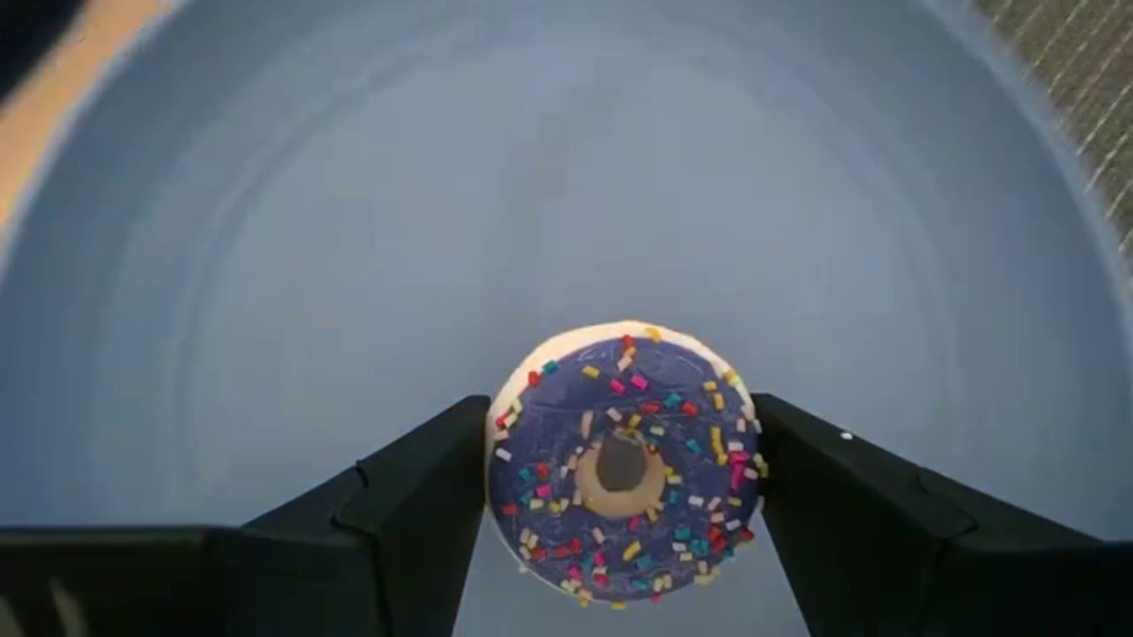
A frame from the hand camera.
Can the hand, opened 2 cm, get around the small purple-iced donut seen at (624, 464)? No
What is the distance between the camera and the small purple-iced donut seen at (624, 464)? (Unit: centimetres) 9.1 cm
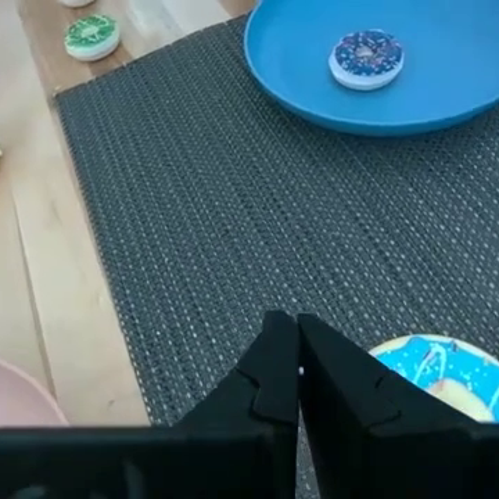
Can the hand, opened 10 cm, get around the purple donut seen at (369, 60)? Yes
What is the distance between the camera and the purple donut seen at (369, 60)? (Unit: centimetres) 31.1 cm
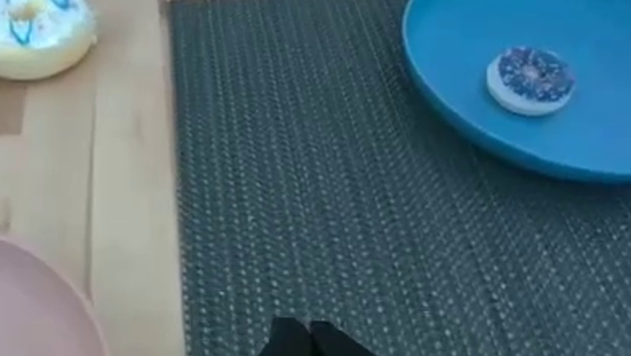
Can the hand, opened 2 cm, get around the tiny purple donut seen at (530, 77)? No
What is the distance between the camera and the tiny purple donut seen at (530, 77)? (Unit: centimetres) 31.8 cm
